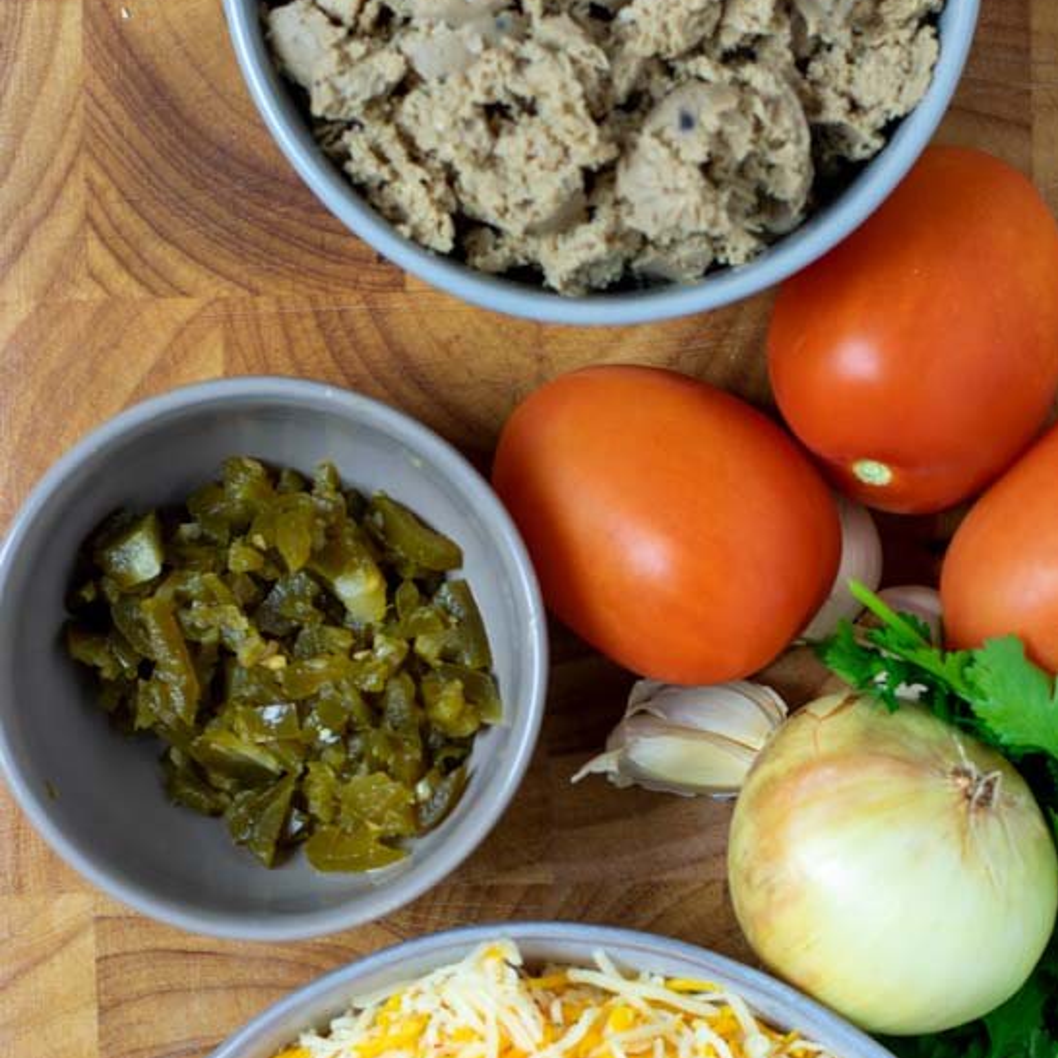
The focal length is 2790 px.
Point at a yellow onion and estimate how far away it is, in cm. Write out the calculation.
Pixel: (892, 865)
Endpoints: (774, 739), (1014, 993)
Size in pixels = sqrt((1014 - 774)^2 + (993 - 739)^2) = 349 px
Real size ≈ 6.8 cm
Depth = focal length * real size / size in pixels = 2790 * 6.8 / 349 = 54.4 cm
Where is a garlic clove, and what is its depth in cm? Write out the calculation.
Pixel: (688, 737)
Endpoints: (574, 774), (785, 712)
Size in pixels = sqrt((785 - 574)^2 + (774 - 712)^2) = 220 px
Real size ≈ 4.5 cm
Depth = focal length * real size / size in pixels = 2790 * 4.5 / 220 = 57.1 cm
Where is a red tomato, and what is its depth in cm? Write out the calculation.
Pixel: (927, 338)
Endpoints: (851, 497), (1006, 163)
Size in pixels = sqrt((1006 - 851)^2 + (497 - 163)^2) = 368 px
Real size ≈ 7.1 cm
Depth = focal length * real size / size in pixels = 2790 * 7.1 / 368 = 53.8 cm
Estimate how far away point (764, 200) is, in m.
0.500
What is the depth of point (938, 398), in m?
0.536
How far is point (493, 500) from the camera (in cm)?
53.7
